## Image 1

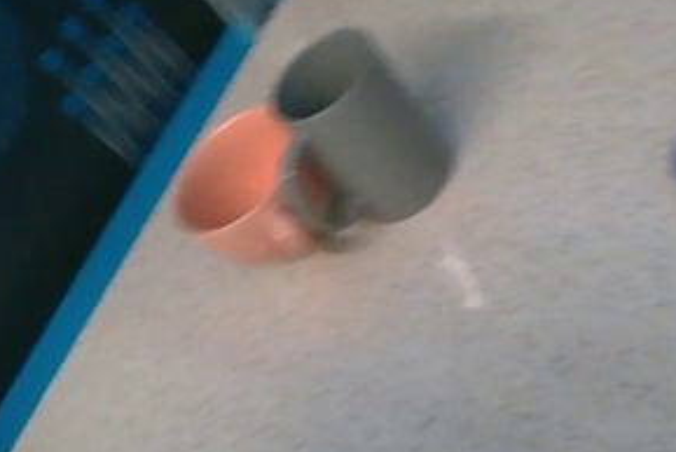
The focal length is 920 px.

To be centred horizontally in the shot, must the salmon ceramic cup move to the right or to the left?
right
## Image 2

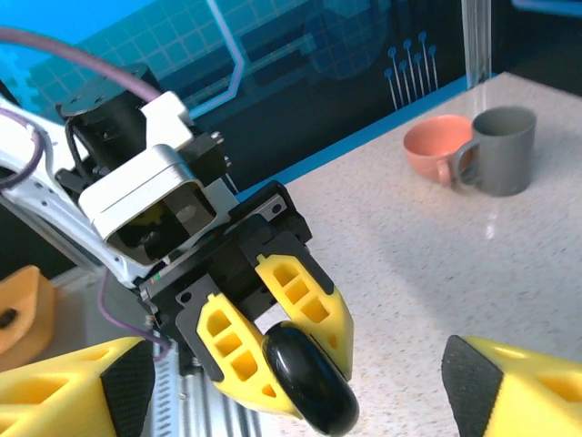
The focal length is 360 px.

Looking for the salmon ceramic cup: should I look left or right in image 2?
right
